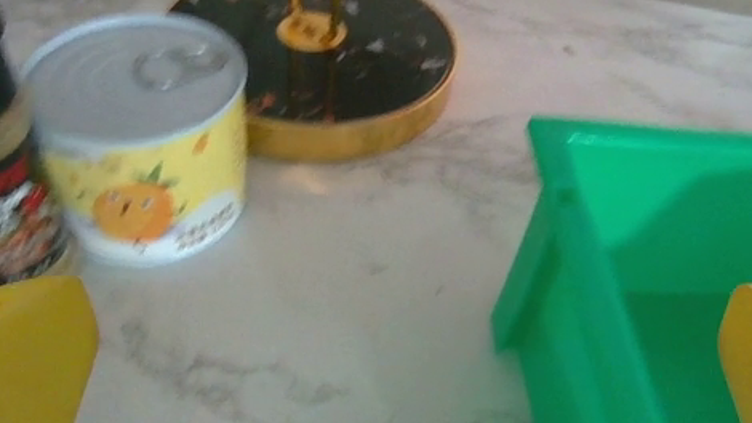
gripper aperture needed for the yellow container at [138, 93]?
=> Around 64 millimeters
Okay, and how long is the yellow container at [138, 93]?
=> Around 95 millimeters
